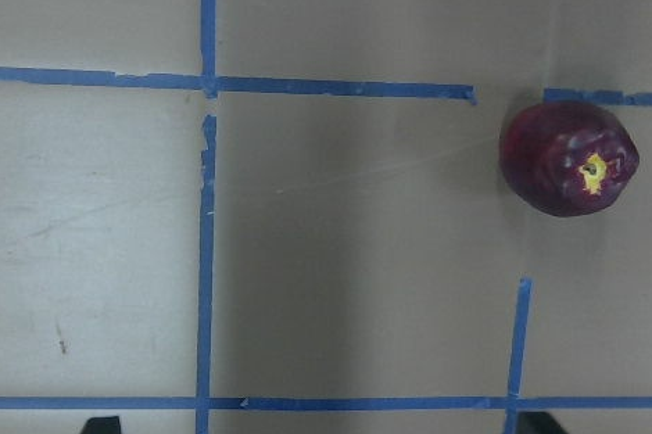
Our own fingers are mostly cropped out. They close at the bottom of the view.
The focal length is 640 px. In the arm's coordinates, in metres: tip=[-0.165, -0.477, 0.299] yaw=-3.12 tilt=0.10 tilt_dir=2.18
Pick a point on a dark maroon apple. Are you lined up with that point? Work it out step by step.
Dark maroon apple: pixel (568, 153)
Going straight down, the gripper lands at: (258, 197)
Error right in the picture ≈ 0.189 m
Error up in the picture ≈ 0.036 m
Picture right, in the arm's axes = (cos(yaw), sin(yaw)) = (cos(-3.12), sin(-3.12)) = (-1.000, -0.022)
Picture up, in the arm's axes = (-sin(yaw), cos(yaw)) = (0.022, -1.000)
Move = error right × picture right + error up × picture up = 0.189 × (-1.000, -0.022) + 0.036 × (0.022, -1.000) = (-0.188, -0.040) m
Goal = tip + move = (-0.165, -0.477) + (-0.188, -0.040) = (-0.353, -0.517) m
Length of the move = √((-0.188)² + (-0.040)²) = 0.192 m
Lined up (within 0.02 m)? 0.192 ≥ 0.02, so no
